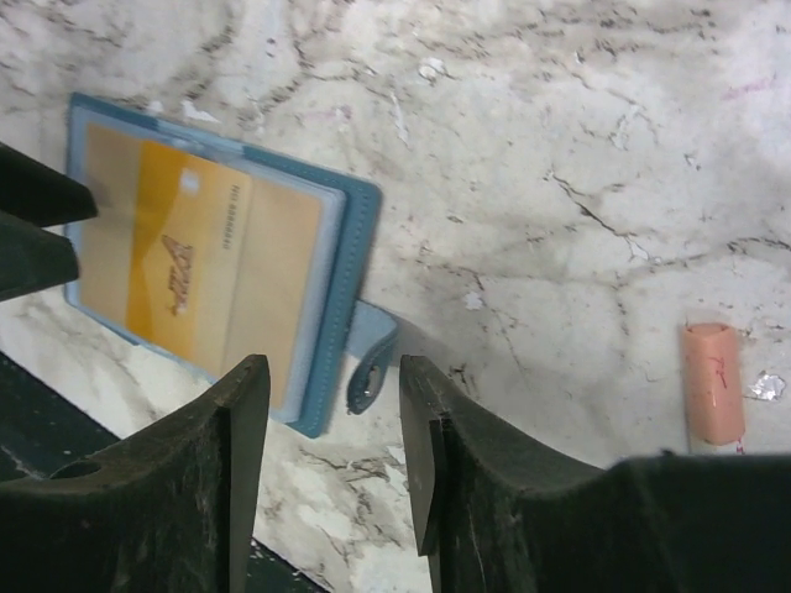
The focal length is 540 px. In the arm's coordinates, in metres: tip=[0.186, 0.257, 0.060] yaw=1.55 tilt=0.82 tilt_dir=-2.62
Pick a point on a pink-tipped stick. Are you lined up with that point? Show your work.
Pink-tipped stick: pixel (713, 384)
Spot straight below the gripper: (402, 329)
Error right in the picture ~ 0.092 m
Error up in the picture ~ -0.002 m
Picture right, in the arm's axes = (cos(yaw), sin(yaw)) = (cos(1.55), sin(1.55)) = (0.021, 1.000)
Picture up, in the arm's axes = (-sin(yaw), cos(yaw)) = (-1.000, 0.021)
Move = error right * picture right + error up * picture up = 0.092 * (0.021, 1.000) + (-0.002) * (-1.000, 0.021) = (0.004, 0.092) m
Target = tip + move = (0.186, 0.257) + (0.004, 0.092) = (0.190, 0.349) m
Distance to move = sqrt(0.004**2 + 0.092**2) = 0.092 m
Lined up (within 0.02 m)? 0.092 >= 0.02, so no
